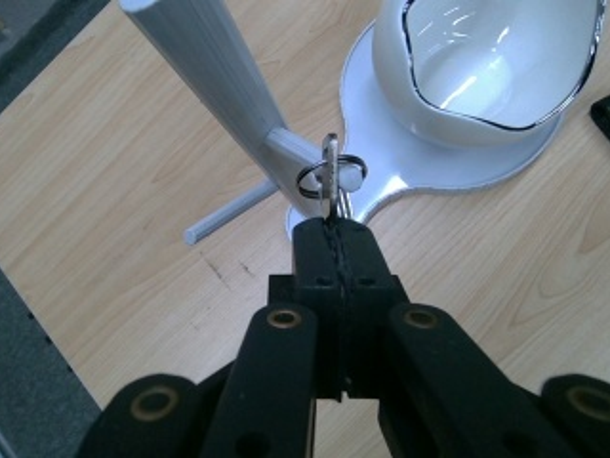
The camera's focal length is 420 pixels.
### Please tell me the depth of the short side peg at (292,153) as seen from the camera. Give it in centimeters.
roughly 12.4 centimeters

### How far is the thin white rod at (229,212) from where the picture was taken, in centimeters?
roughly 18.4 centimeters

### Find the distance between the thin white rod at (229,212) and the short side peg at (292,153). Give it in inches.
roughly 2.7 inches

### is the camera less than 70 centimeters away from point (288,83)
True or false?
true

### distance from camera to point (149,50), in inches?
roughly 15.3 inches

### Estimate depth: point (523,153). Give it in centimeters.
roughly 30.8 centimeters

